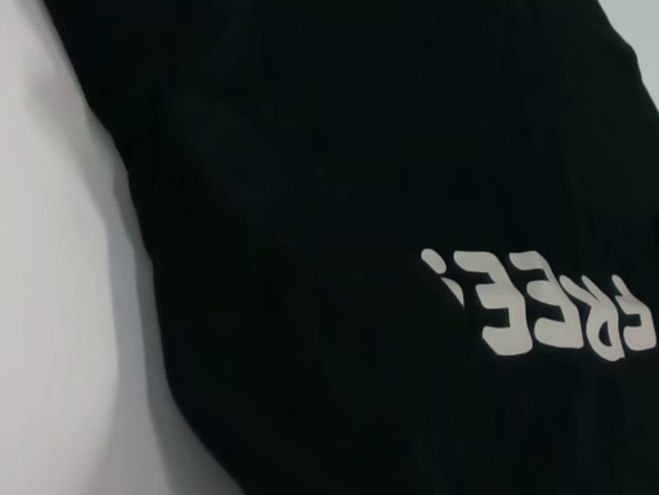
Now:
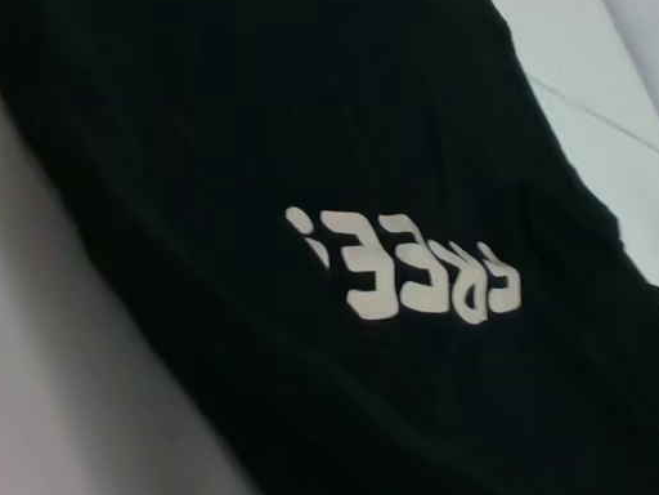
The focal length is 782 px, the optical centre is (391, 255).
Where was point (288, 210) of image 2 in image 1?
[423, 252]
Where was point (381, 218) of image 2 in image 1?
[512, 256]
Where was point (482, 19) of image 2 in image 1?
[606, 50]
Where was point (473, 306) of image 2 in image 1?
[608, 343]
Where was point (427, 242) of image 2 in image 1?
[558, 279]
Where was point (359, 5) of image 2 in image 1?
[485, 45]
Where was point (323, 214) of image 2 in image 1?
[456, 254]
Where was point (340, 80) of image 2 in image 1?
[469, 120]
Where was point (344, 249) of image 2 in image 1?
[477, 287]
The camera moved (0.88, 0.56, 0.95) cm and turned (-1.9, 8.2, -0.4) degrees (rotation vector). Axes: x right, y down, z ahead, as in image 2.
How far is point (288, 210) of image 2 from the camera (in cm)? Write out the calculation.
Same point in image 1: (423, 252)
Lens distortion: small
Corrected for the turn = (423, 252) rotated by (1.9, -8.2, 0.4) degrees = (311, 226)
Parallax in x = 311 − 288 = 23 px
Pixels from centre = 311 − 391 = -80 px
Depth = (focal length × move right − pixels from centre × move ahead) / parallax = (782 × 0.88 − (-80) × 0.95) / 23 = (688.16 − (-76)) / 23 = 764.16 / 23 = 33.2 cm
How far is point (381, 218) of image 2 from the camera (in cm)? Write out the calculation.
Same point in image 1: (512, 256)
Lens distortion: small
Corrected for the turn = (512, 256) rotated by (1.9, -8.2, 0.4) degrees = (399, 231)
Parallax in x = 399 − 381 = 18 px
Pixels from centre = 399 − 391 = 8 px
Depth = (focal length × move right − pixels from centre × move ahead) / parallax = (782 × 0.88 − 8 × 0.95) / 18 = (688.16 − 7.6) / 18 = 680.56 / 18 = 37.8 cm
